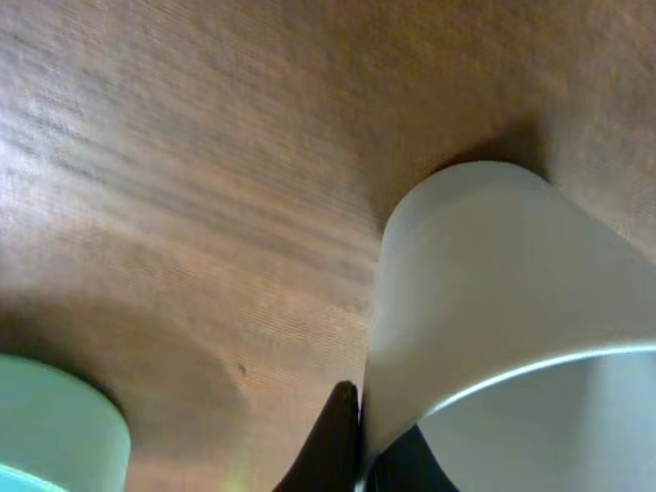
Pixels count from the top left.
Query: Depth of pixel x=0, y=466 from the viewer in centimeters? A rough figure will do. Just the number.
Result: 17
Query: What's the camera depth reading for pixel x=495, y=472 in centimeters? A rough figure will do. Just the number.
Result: 11
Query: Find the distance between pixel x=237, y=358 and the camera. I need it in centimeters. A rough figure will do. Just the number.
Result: 19
